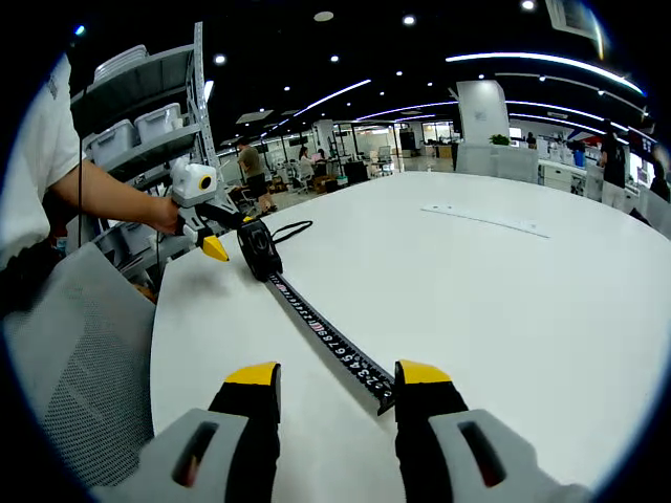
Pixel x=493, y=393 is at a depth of 10.8 centimetres.
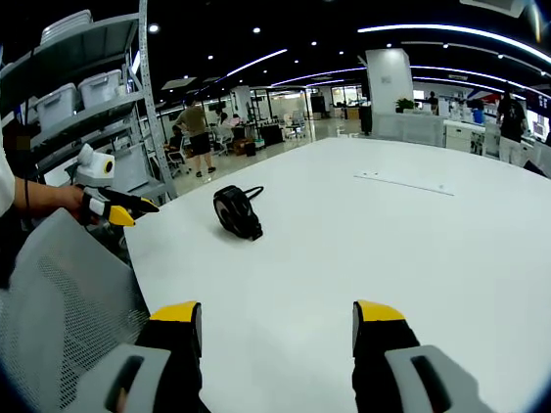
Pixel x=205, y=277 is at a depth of 28.7 centimetres.
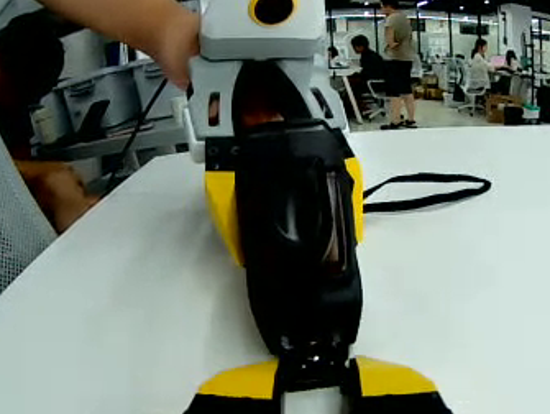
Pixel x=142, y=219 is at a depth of 28.9 centimetres.
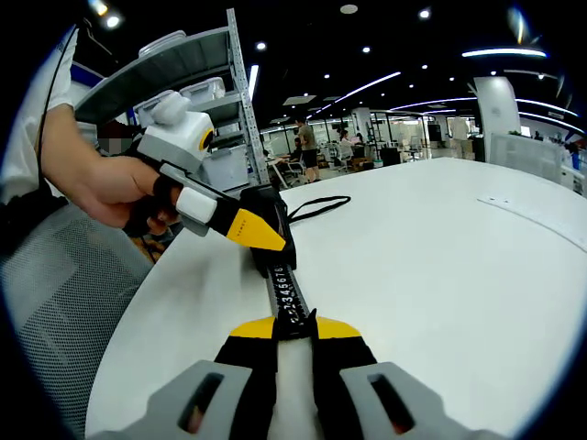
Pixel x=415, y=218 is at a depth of 23.3 centimetres.
